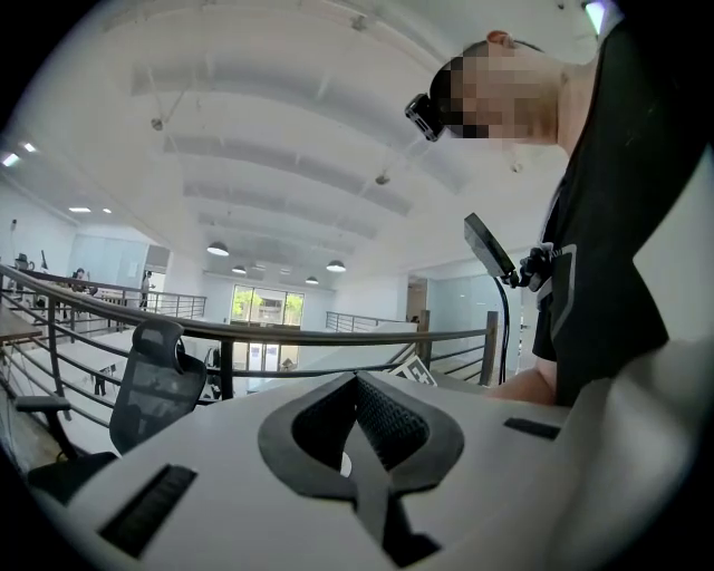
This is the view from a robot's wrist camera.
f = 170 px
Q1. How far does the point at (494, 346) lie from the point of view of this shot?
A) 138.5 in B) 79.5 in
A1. B)

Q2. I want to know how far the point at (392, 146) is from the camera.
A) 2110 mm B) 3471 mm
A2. A)

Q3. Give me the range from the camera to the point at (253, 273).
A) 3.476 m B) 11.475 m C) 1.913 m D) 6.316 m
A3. D)

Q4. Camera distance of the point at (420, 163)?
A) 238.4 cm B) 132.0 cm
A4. A)

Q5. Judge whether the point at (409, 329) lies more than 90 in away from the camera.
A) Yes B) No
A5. A)

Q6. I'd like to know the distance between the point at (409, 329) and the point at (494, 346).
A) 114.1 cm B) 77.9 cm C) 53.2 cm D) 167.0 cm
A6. D)

